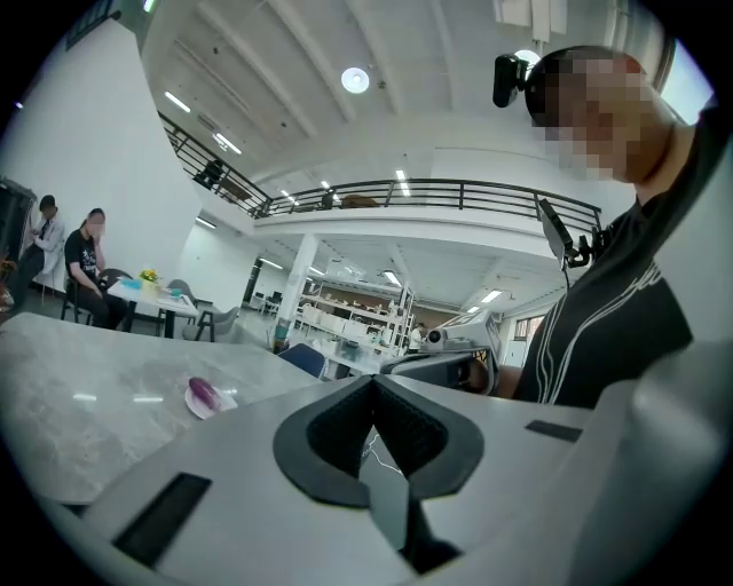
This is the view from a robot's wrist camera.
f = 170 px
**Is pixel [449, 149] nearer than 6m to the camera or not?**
Yes.

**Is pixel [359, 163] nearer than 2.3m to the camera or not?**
No.

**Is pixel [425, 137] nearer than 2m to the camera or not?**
No.

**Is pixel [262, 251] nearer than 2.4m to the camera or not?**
No.

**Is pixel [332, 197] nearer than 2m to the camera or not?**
No.

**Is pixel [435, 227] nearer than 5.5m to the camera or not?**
Yes.

